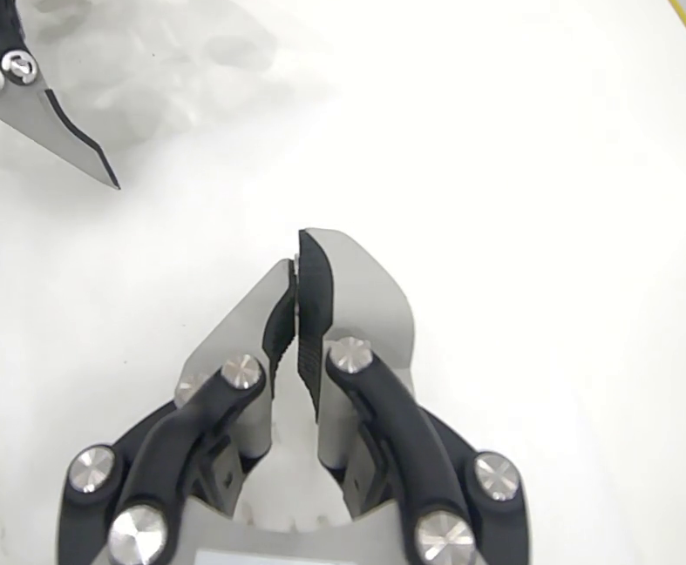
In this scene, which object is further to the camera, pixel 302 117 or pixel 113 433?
pixel 302 117

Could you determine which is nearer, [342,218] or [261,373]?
[261,373]

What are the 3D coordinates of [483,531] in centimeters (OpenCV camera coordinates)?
(2.1, 3.7, 6.8)

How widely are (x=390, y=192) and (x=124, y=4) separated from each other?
0.156 metres

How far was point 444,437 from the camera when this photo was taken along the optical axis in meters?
0.083

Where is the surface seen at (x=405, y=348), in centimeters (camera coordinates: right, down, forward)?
(1.4, 1.4, 9.6)

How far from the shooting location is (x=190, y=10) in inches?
7.24

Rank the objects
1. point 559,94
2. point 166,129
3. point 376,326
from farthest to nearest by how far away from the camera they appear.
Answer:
1. point 559,94
2. point 166,129
3. point 376,326

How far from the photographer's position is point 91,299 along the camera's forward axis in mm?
144

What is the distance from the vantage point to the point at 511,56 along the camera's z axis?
22.4 cm

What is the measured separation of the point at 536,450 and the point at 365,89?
169 mm

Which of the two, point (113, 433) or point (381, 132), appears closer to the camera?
point (113, 433)

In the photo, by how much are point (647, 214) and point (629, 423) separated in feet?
0.333

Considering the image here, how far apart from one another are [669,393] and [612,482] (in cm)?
4.9

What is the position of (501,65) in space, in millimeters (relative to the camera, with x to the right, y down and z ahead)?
(83, -113, 221)

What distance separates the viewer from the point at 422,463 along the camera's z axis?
2.79 inches

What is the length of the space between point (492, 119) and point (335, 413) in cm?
17.8

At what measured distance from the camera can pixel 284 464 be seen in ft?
0.486

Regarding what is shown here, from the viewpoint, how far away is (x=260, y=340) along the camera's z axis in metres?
0.094

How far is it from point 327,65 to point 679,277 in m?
0.194

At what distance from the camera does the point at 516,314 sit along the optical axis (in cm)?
18.6

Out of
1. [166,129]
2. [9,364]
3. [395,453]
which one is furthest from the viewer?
[166,129]

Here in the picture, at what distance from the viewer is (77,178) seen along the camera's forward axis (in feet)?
0.500
